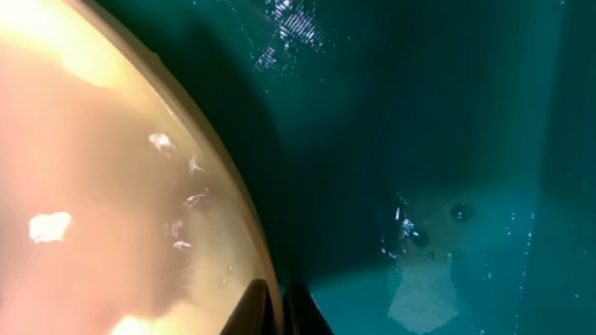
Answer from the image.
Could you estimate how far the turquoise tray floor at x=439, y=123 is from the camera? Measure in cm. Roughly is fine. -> 8 cm
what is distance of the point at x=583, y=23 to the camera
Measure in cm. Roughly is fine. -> 7 cm
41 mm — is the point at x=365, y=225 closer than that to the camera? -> Nope
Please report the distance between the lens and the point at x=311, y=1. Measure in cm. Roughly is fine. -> 7 cm
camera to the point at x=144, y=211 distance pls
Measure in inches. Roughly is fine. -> 4 in
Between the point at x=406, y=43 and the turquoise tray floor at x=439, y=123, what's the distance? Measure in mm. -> 17 mm
